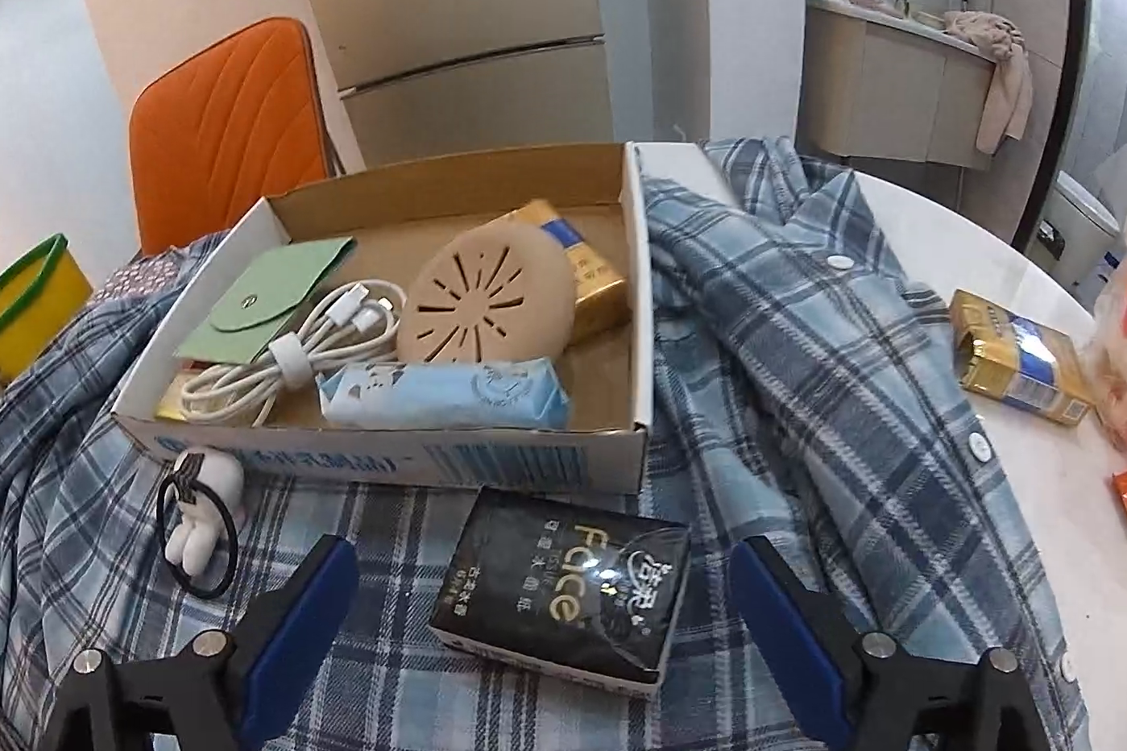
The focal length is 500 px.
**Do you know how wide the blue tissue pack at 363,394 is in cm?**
Approximately 2.0 centimeters.

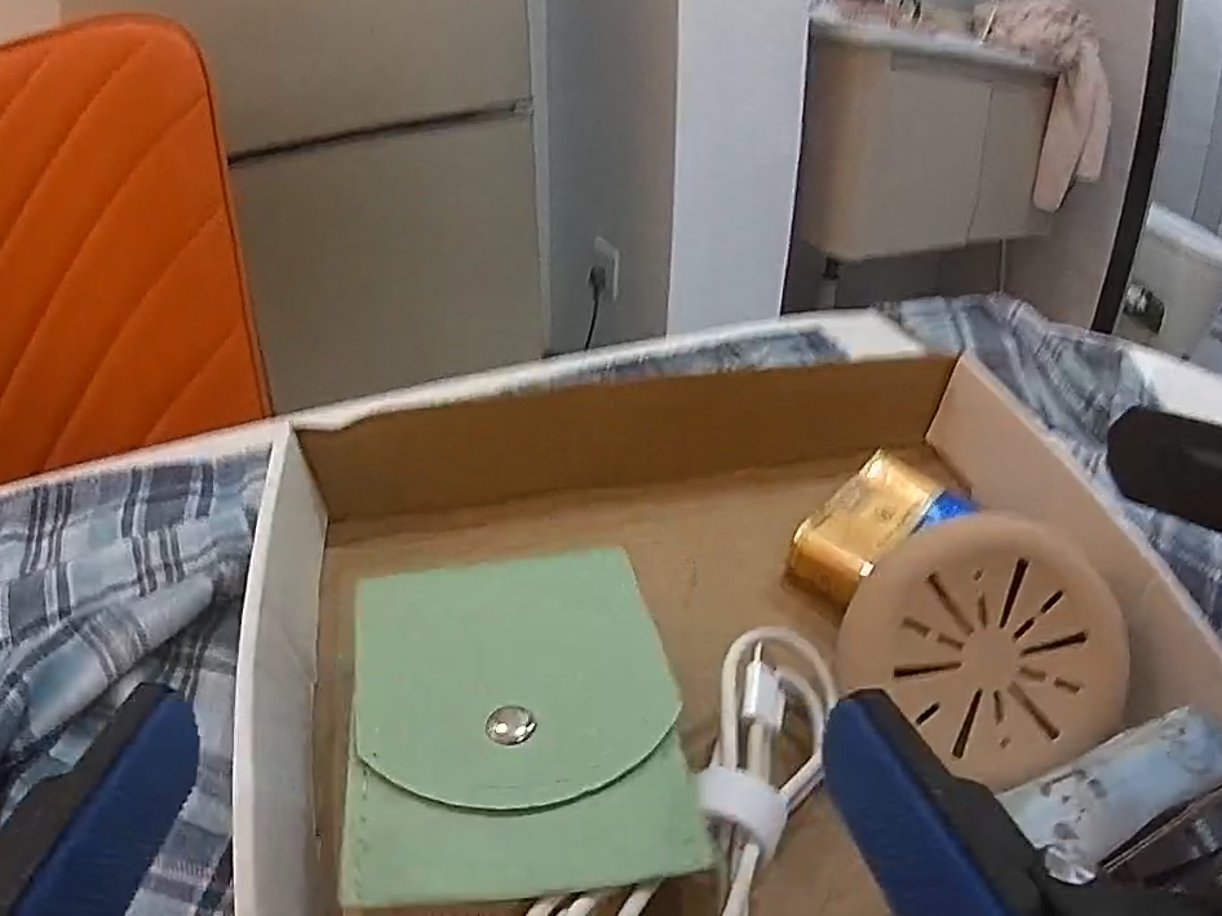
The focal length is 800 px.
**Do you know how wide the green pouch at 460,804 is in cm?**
Approximately 7.0 centimeters.

